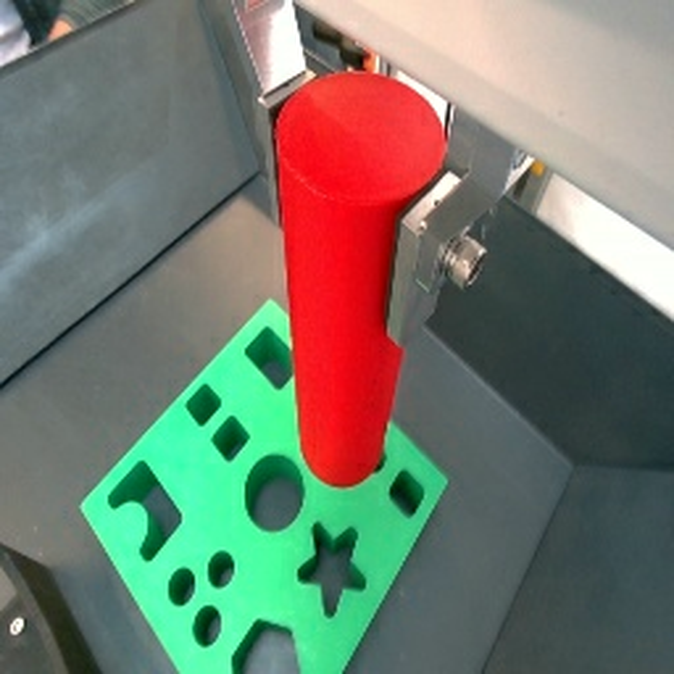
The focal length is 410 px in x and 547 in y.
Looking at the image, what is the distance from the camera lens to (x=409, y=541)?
344 millimetres

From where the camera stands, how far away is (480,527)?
1.309ft

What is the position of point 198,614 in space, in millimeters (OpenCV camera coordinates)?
(-102, 163, 319)

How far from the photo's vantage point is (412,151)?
4.60 inches

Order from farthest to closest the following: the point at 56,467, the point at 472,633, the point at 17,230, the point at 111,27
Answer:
1. the point at 111,27
2. the point at 17,230
3. the point at 56,467
4. the point at 472,633

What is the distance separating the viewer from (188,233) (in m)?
0.548

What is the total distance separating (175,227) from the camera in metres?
0.535

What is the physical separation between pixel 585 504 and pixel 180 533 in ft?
1.226

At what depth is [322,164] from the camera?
114 millimetres

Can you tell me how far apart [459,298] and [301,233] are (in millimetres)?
351

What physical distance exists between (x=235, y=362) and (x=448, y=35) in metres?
0.362

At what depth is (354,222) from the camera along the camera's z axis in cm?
11.2

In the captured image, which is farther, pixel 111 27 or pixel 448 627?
pixel 111 27

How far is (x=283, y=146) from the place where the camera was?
117 millimetres

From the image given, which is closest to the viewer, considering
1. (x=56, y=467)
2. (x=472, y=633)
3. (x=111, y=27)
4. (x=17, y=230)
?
(x=472, y=633)

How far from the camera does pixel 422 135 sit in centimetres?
12.0

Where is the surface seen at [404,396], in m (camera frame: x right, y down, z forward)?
(0.083, 0.049, 0.456)

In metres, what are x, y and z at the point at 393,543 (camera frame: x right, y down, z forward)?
(0.054, 0.130, 0.343)

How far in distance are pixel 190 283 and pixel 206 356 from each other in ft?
0.285

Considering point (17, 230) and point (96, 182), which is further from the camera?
point (96, 182)

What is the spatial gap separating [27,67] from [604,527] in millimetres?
679

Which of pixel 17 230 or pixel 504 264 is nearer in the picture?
pixel 504 264

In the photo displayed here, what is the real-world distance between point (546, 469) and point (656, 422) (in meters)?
0.106
